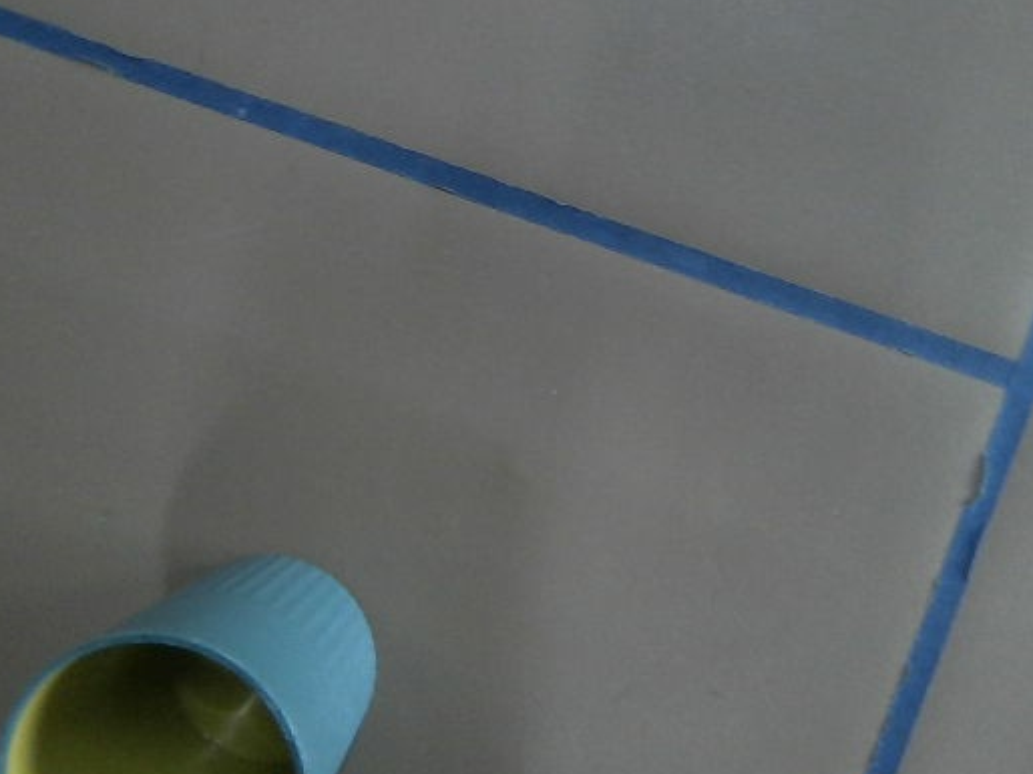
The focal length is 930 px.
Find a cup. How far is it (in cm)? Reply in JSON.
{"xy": [205, 720], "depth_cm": 31.9}
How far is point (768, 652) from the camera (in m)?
0.32
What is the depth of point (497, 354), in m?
0.32
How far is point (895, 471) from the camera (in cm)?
31.6
